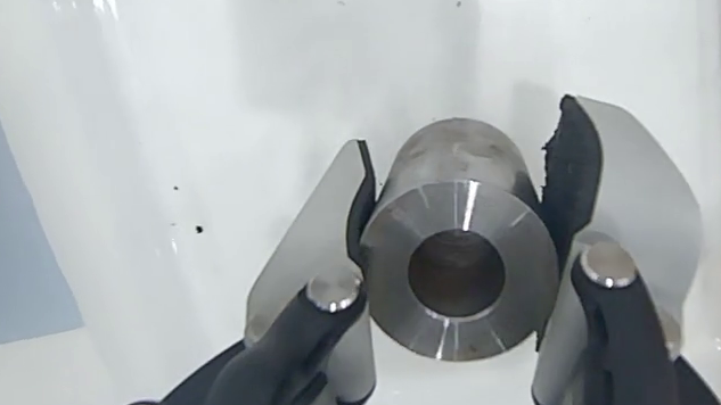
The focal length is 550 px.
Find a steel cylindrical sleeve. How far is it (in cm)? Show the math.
Position in the image: (461, 263)
Opposite edges: (363, 253), (546, 227)
Size in the image = √((546 − 363)² + (253 − 227)²) = 185 px
Physical size ≈ 3.5 cm
Distance from the camera = focal length × physical size ÷ size in the image = 550 × 3.5 ÷ 185 = 10.4 cm
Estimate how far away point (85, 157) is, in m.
0.163
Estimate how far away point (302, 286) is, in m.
0.091
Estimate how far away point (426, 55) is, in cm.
14.9
